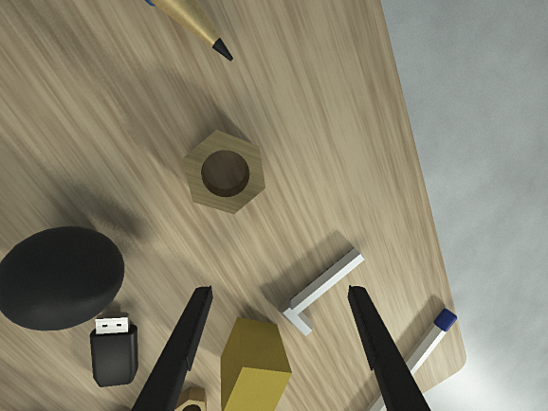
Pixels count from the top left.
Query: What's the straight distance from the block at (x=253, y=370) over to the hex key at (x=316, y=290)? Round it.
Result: Approximately 5 cm
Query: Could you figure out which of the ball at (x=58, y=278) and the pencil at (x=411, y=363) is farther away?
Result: The pencil
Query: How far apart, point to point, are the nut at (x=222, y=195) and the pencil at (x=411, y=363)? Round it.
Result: Approximately 18 cm
